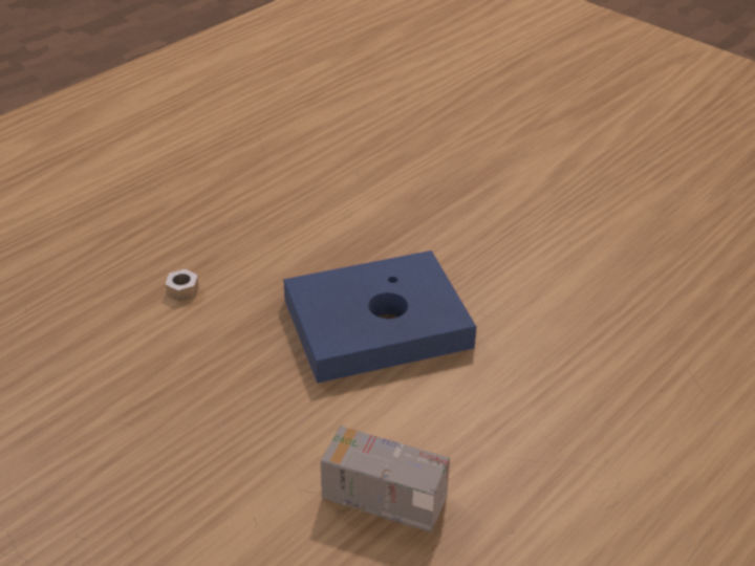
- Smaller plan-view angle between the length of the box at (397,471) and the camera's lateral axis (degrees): 21 deg
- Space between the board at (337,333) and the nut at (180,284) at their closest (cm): 5.9 cm
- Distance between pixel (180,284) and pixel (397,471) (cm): 23.6 cm
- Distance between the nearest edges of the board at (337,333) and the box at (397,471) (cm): 6.4 cm
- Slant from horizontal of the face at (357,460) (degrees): 0 deg
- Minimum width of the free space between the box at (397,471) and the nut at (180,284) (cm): 17.4 cm
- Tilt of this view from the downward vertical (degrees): 50 deg
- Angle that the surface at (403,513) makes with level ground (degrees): 90 deg
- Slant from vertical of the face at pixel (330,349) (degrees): 90 deg
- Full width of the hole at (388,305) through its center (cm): 2.5 cm
